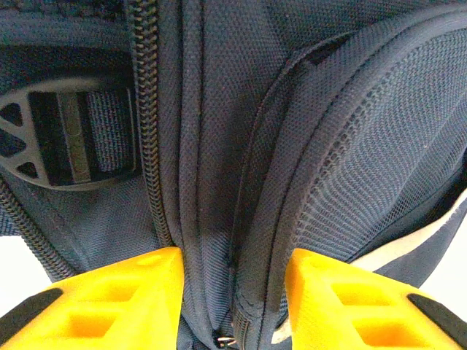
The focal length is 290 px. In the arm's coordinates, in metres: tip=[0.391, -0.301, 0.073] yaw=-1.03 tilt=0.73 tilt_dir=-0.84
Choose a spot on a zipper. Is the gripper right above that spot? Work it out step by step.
Zipper: pixel (49, 251)
Where the gripper would land: (235, 263)
Gap right in the picture: about -0.047 m
Gap up in the picture: about 0.004 m
Picture right, in the arm's axes = (cos(yaw), sin(yaw)) = (cos(-1.03), sin(-1.03)) = (0.515, -0.857)
Picture up, in the arm's axes = (-sin(yaw), cos(yaw)) = (0.857, 0.515)
Move = gap right * picture right + gap up * picture up = -0.047 * (0.515, -0.857) + 0.004 * (0.857, 0.515) = (-0.021, 0.042) m
New position = tip + move = (0.391, -0.301) + (-0.021, 0.042) = (0.370, -0.259) m
Length of the move = sqrt((-0.021)^2 + 0.042^2) = 0.047 m
Lined up (within 0.02 m)? 0.047 >= 0.02, so no
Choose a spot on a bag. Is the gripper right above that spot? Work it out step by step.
Bag: pixel (238, 133)
Where the gripper would land: (235, 263)
Gap right in the picture: about 0.006 m
Gap up in the picture: about 0.043 m
Picture right, in the arm's axes = (cos(yaw), sin(yaw)) = (cos(-1.03), sin(-1.03)) = (0.515, -0.857)
Picture up, in the arm's axes = (-sin(yaw), cos(yaw)) = (0.857, 0.515)
Move = gap right * picture right + gap up * picture up = 0.006 * (0.515, -0.857) + 0.043 * (0.857, 0.515) = (0.040, 0.017) m
New position = tip + move = (0.391, -0.301) + (0.040, 0.017) = (0.431, -0.284) m
Length of the move = sqrt(0.040^2 + 0.017^2) = 0.043 m
Lined up (within 0.02 m)? 0.043 >= 0.02, so no
